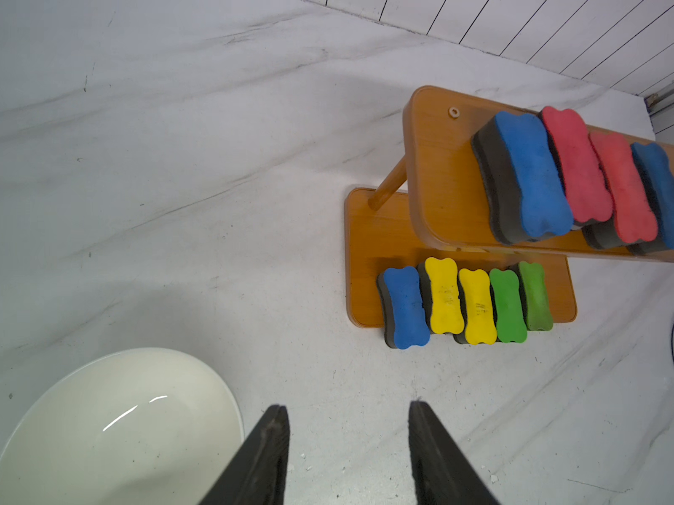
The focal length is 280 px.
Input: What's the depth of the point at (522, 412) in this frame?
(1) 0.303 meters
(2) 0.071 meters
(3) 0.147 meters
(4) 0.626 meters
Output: 1
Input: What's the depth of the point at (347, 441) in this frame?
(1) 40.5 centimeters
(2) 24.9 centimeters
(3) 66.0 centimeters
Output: 2
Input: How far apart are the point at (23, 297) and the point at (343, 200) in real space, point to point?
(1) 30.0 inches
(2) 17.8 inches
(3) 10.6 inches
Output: 3
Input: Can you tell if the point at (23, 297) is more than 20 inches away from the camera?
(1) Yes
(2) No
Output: 2
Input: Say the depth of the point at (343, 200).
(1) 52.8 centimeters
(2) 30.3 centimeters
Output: 2
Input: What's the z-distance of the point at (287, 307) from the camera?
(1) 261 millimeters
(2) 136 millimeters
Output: 1
